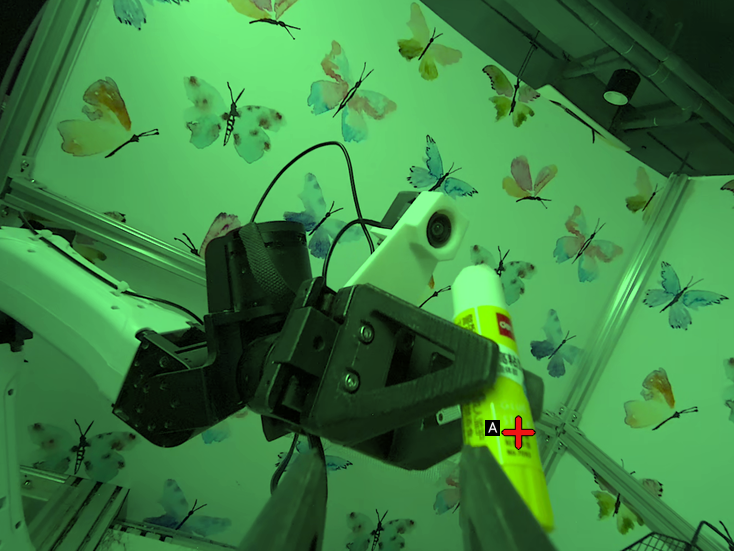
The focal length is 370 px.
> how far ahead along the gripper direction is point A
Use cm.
1.9cm
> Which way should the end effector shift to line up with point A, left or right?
right
